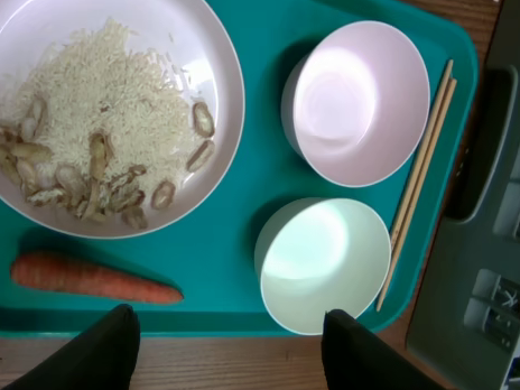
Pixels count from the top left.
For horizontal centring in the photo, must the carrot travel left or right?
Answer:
right
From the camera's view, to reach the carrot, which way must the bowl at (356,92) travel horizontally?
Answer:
left
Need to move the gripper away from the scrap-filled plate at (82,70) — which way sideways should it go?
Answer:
right
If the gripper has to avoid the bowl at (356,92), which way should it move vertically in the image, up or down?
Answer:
down
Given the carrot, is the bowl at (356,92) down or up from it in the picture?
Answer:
up
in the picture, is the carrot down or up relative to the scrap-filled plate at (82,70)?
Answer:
down
